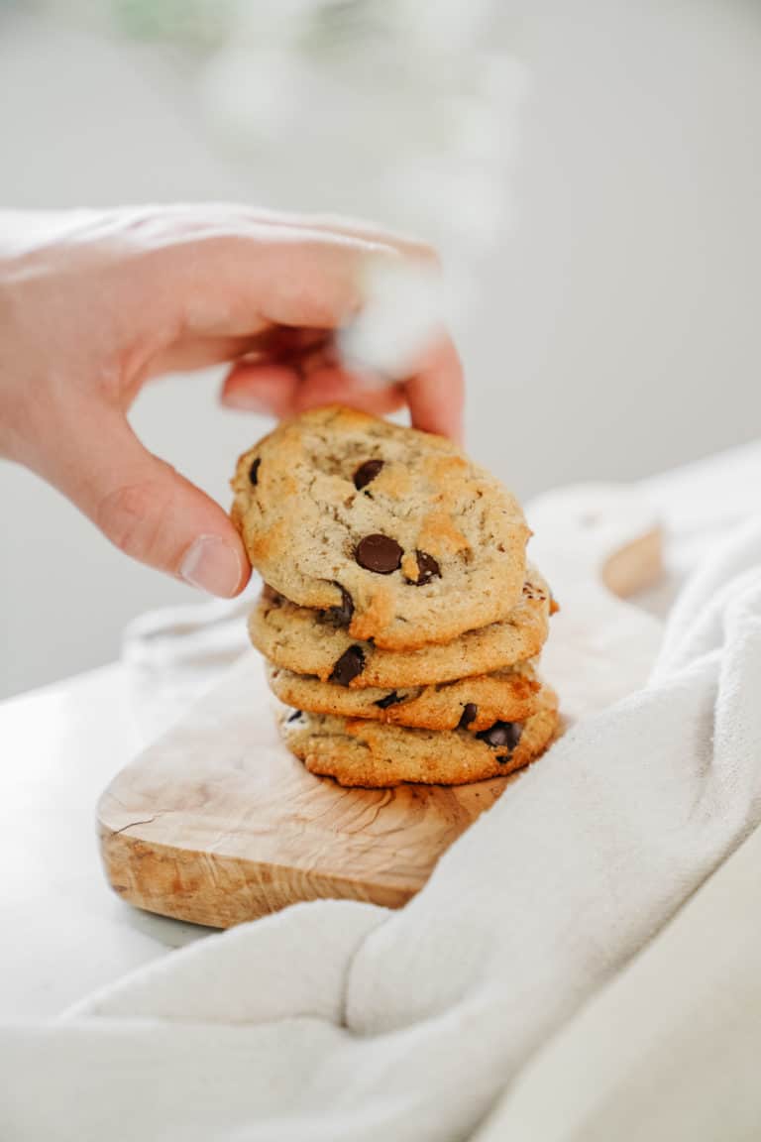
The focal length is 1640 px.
(1) How far does the wooden cutting board near <317, 829> sit from the cookie near <394, 666>, in millimeters? Roughly is fine.
Solution: 44 mm
(2) What distance is the wooden cutting board near <317, 829> from the camera at, in millimeters? Roughly is fine.
Solution: 398 mm
(3) depth of the cookie near <394, 666>
Report lengths in millimeters. Roughly is fine.
Solution: 400 mm
(4) How far into the scene is the surface at <73, 972>, counting from the camera, in millimeters? Roughly is fine.
Solution: 389 mm
